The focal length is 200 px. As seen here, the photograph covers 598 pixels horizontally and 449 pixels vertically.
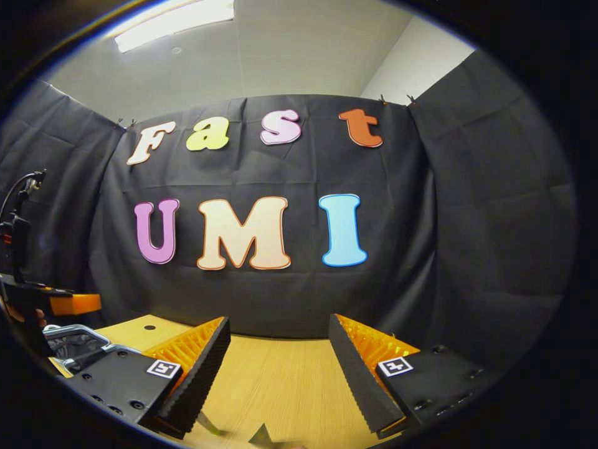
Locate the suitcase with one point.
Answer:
(72, 343)

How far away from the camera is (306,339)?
689mm

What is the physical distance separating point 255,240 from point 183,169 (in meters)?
0.516

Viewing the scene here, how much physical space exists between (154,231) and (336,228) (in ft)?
2.545

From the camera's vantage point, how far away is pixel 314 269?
72.6cm

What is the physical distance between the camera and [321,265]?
730 millimetres

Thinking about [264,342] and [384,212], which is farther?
[384,212]

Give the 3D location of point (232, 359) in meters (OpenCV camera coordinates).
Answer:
(-0.213, 0.517, 0.499)

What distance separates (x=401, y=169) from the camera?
80.0cm

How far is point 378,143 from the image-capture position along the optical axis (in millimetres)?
830

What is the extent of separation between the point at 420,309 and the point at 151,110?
3.498 metres

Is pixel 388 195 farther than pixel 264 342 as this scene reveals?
Yes

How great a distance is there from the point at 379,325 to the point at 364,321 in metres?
0.094

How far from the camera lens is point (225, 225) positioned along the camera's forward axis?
2.427 ft

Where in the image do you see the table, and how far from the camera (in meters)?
(281, 380), 0.411 meters

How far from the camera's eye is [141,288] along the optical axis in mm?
667

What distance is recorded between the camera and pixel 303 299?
2.314 ft

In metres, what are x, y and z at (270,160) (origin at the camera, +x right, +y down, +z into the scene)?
(-0.118, -0.314, 0.816)
